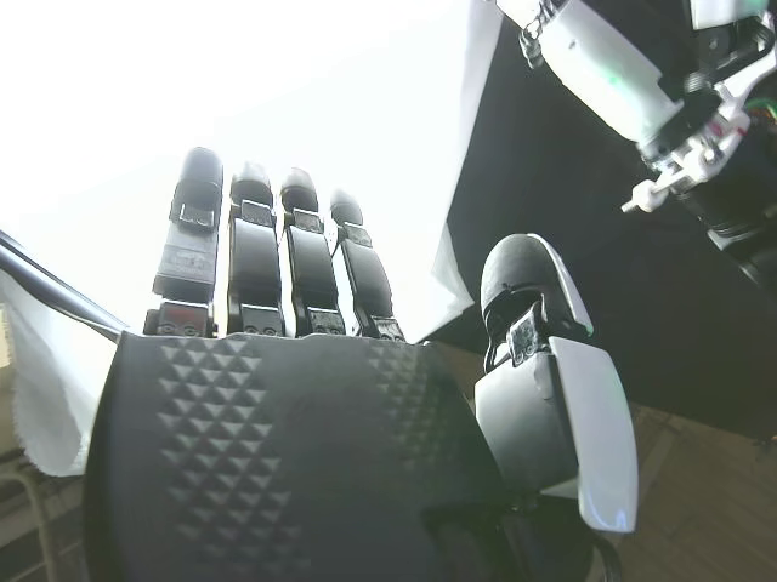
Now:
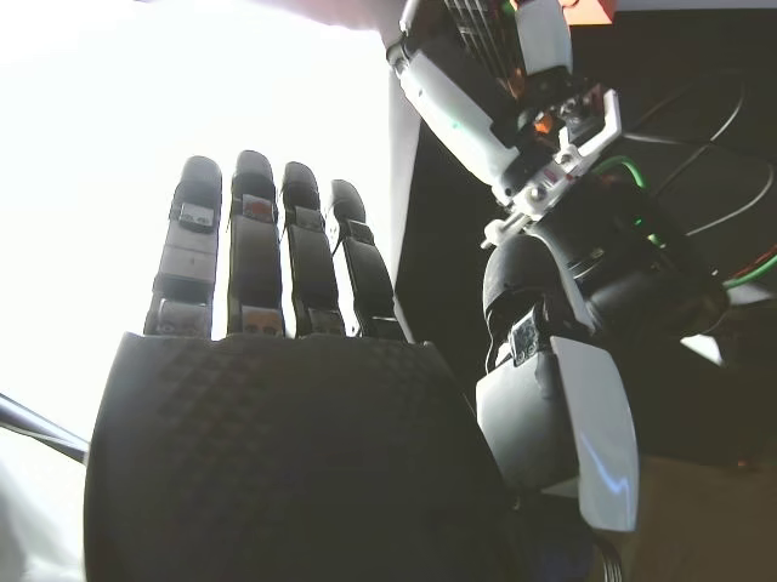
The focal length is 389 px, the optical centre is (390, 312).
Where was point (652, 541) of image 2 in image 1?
[659, 497]
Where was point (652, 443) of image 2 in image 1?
[687, 404]
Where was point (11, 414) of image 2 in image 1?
[63, 300]
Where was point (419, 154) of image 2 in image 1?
[492, 62]
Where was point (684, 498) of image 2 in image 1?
[699, 462]
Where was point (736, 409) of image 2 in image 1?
out of view
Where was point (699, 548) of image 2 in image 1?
[705, 510]
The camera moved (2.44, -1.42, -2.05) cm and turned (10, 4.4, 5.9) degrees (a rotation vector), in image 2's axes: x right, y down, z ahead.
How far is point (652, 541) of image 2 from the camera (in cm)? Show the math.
Same point in image 1: (659, 497)
Lens distortion: too large to triangulate
Depth by eye ≈ 166.4 cm
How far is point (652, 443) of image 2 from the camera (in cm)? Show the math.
Same point in image 1: (687, 404)
Lens distortion: too large to triangulate
Depth by eye ≈ 90.0 cm
